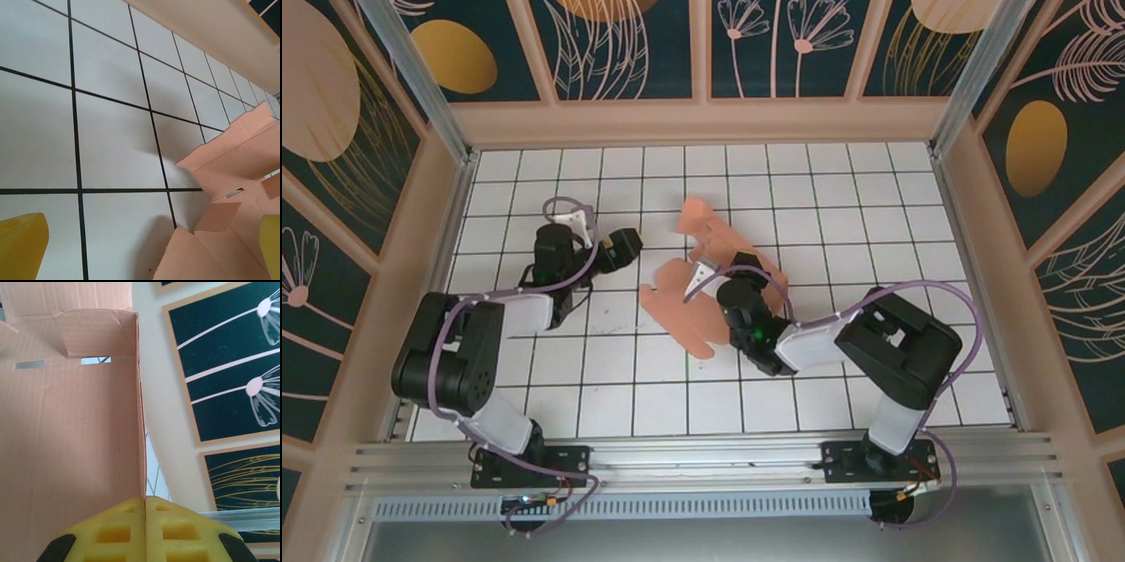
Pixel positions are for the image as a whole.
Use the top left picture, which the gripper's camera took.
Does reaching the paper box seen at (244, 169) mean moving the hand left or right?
right
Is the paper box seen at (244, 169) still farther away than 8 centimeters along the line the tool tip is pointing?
yep
